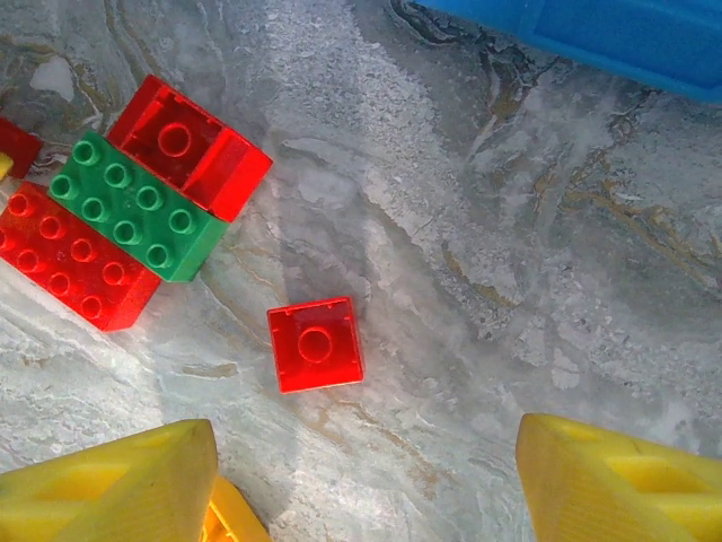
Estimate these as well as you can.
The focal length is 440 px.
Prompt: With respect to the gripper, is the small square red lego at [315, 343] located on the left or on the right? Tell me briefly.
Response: Confirmed: left.

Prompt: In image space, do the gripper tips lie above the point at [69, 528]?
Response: Yes.

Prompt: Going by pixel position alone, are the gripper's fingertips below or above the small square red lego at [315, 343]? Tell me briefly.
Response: The gripper's fingertips appear below the small square red lego at [315, 343] in the photo.

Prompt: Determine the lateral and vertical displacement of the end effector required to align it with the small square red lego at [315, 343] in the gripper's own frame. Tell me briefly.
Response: The gripper should go 1.8 cm left and 2.3 cm down.

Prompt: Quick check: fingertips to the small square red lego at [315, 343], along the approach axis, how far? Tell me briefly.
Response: Around 6.9 cm to go.

